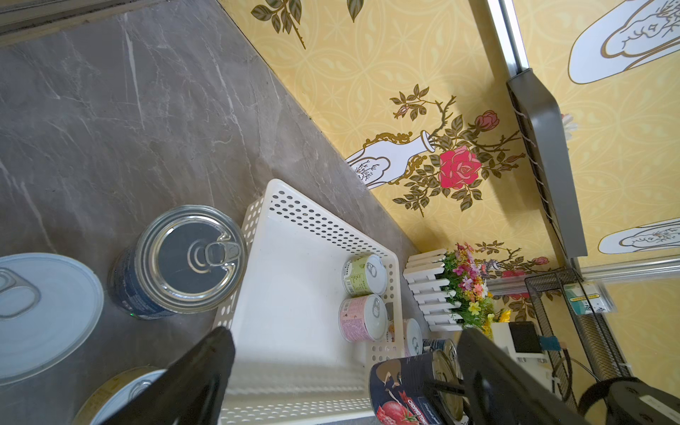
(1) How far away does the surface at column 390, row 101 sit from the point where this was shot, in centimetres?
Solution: ~53.9 cm
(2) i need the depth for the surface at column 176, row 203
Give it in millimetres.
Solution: ~299 mm
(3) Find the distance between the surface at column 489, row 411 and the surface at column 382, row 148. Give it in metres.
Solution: ~0.586 m
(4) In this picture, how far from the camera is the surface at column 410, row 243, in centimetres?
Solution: ~82.3 cm
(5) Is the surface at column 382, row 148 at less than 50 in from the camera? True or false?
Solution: true
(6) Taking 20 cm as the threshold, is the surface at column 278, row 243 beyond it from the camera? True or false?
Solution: true
